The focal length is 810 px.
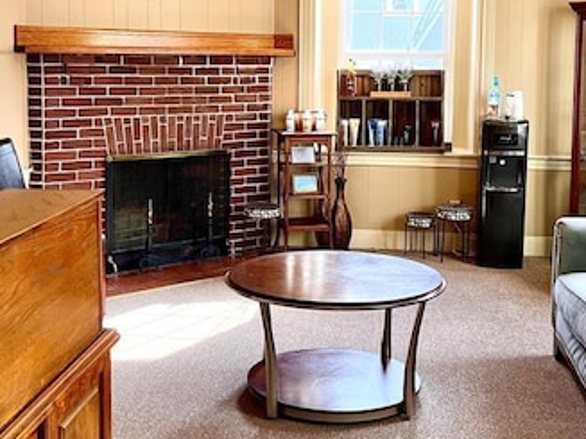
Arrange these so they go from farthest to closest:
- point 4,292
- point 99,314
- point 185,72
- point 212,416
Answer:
1. point 185,72
2. point 212,416
3. point 99,314
4. point 4,292

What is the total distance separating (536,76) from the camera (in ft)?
18.2

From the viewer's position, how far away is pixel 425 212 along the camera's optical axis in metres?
5.85

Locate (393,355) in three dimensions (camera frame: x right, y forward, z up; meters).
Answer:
(0.46, 3.87, -0.63)

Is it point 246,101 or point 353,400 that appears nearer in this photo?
point 353,400

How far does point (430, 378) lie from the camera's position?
3.62 metres

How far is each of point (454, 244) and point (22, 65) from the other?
3.16 metres

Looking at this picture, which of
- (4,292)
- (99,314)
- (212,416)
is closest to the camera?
(4,292)

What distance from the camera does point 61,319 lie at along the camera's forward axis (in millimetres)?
1810

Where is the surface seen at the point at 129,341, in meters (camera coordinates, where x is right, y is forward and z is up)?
(-0.81, 4.07, -0.60)

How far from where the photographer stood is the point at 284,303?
10.1 ft

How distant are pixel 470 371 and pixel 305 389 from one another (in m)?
0.81

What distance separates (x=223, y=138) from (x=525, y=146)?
2010 millimetres

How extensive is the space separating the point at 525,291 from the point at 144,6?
2.96 meters

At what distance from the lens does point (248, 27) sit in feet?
18.3

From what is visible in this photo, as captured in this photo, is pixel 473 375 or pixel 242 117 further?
pixel 242 117

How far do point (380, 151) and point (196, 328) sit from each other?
7.18 ft

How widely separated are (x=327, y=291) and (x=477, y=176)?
279 cm

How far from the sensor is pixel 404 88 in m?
5.76

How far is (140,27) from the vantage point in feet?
16.9

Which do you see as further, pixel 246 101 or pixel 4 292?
pixel 246 101

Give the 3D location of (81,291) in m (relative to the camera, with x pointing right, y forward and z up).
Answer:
(-0.50, 1.94, -0.17)

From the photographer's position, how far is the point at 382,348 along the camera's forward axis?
144 inches
